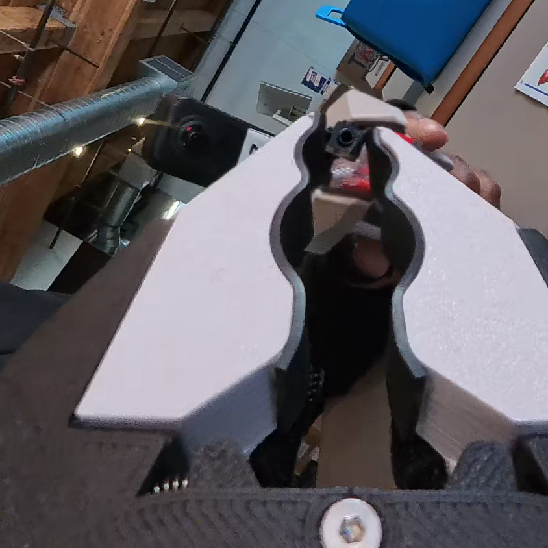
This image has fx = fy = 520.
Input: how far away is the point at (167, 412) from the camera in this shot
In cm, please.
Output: 7.2
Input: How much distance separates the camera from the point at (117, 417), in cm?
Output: 7.2
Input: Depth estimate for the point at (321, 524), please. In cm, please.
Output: 5.7
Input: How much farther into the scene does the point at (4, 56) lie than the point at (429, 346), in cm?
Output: 428.7
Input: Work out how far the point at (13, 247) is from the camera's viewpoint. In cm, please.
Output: 539.8
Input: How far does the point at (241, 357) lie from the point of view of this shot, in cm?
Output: 7.6
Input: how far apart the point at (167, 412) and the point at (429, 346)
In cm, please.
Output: 3.5
